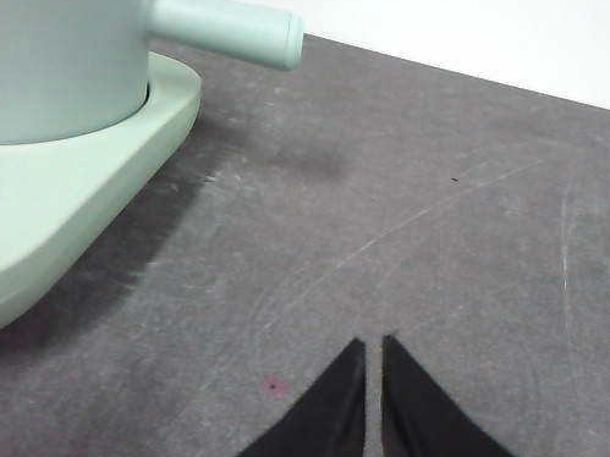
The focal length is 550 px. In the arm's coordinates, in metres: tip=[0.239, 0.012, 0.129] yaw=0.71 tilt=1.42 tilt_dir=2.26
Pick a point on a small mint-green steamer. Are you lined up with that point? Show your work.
Small mint-green steamer: at (81, 113)
Where the gripper would land if it went straight down: below the picture
Gap right in the picture ≈ -0.142 m
Gap up in the picture ≈ 0.171 m
Picture right, in the arm's axes = (cos(yaw), sin(yaw)) = (cos(0.71), sin(0.71)) = (0.758, 0.652)
Picture up, in the arm's axes = (-sin(yaw), cos(yaw)) = (-0.652, 0.758)
Move = gap right × picture right + gap up × picture up = -0.142 × (0.758, 0.652) + 0.171 × (-0.652, 0.758) = (-0.219, 0.037) m
Target = tip + move = (0.239, 0.012) + (-0.219, 0.037) = (0.020, 0.049) m
Distance to move = √((-0.219)² + 0.037²) = 0.222 m
Lined up (within 0.02 m)? 0.222 ≥ 0.02, so no
